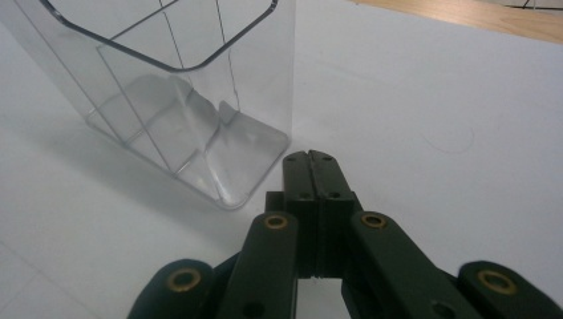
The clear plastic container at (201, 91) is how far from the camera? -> around 9.0 cm
